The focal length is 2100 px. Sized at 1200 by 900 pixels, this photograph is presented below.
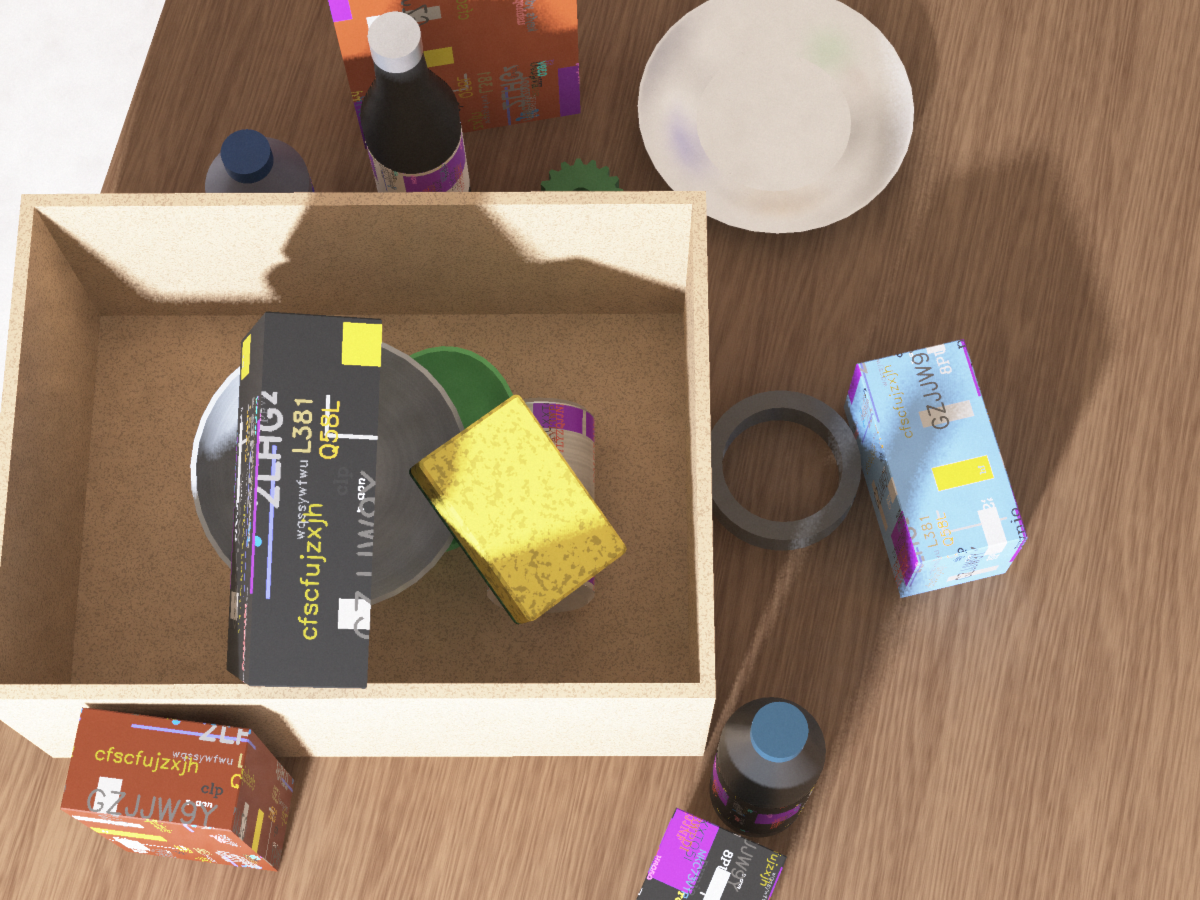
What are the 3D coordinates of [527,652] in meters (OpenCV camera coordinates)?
(-0.045, 0.126, 1.310)

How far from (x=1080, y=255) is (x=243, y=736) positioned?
641 millimetres

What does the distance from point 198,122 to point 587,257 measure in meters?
0.317

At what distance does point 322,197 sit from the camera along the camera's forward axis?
4.027ft

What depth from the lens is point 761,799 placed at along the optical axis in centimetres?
115.2

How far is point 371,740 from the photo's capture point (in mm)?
1244

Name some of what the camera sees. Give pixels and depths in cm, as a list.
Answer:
- box (178, 789): 112.4 cm

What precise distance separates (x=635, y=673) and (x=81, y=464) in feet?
1.230

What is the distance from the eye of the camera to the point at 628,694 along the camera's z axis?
113.1 centimetres

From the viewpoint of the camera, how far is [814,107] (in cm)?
142.9

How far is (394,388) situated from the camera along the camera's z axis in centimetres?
128.0

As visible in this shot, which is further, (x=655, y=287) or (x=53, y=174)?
(x=53, y=174)

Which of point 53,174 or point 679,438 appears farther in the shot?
point 53,174

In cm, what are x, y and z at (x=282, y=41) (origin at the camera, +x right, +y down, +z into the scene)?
(-21.9, -28.2, 145.3)

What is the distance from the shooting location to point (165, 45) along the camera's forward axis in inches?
57.19

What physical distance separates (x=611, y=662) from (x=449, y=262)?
0.879ft

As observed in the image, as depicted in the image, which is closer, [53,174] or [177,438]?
[177,438]

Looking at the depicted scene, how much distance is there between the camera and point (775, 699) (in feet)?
3.826
